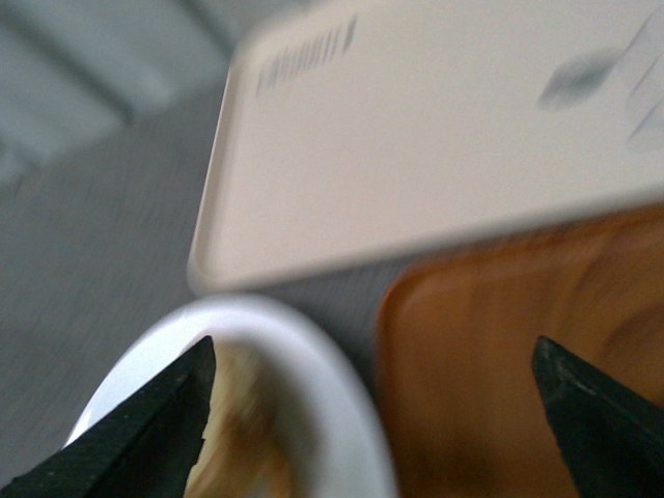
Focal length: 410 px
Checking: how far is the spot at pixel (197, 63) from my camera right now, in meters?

0.413 m

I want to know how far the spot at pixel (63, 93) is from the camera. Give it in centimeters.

46.8 cm

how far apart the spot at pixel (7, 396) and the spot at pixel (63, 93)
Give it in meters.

0.328 m

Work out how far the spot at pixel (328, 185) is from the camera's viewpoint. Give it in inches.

10.8 in

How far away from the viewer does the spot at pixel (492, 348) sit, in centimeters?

17.9 cm

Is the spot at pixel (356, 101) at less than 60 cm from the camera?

yes

